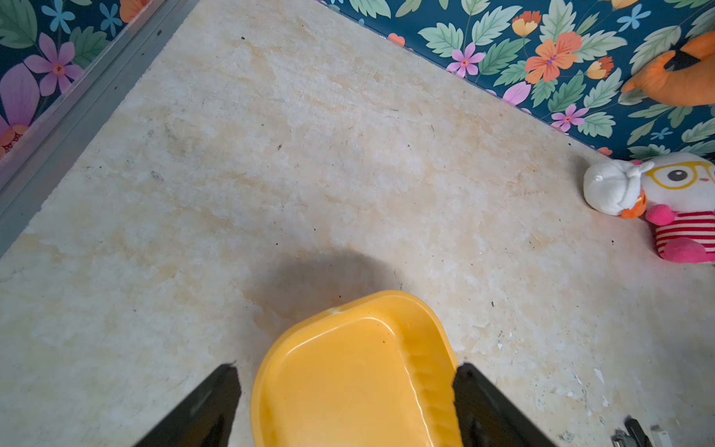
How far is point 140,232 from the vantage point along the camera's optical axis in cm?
23.8

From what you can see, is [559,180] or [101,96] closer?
[101,96]

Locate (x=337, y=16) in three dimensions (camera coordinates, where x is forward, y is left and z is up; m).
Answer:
(0.442, 0.034, 0.322)

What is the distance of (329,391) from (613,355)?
0.405 meters

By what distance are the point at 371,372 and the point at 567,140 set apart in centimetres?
55.5

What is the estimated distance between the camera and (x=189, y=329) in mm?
224

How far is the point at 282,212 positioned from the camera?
0.288 meters

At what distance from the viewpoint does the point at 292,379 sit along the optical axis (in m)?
0.235

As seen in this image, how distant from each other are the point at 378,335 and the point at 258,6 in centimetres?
45.9

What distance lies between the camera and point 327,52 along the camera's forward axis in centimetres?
40.1

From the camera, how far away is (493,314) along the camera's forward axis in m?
0.331

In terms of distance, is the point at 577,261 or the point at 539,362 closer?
the point at 539,362

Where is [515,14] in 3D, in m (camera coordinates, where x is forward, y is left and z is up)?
(0.416, -0.243, 0.303)

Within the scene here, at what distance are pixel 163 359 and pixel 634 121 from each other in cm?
79.9

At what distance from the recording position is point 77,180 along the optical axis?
237 millimetres

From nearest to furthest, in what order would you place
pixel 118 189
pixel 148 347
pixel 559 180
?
pixel 148 347, pixel 118 189, pixel 559 180

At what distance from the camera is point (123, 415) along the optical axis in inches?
7.56

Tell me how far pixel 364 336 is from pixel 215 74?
0.340 meters

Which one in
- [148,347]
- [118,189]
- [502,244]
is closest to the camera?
[148,347]

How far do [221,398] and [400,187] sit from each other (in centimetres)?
30.4

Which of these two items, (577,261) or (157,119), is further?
(577,261)

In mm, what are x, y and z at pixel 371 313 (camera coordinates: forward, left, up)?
(264, -13, -85)

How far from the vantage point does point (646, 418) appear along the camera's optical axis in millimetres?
352
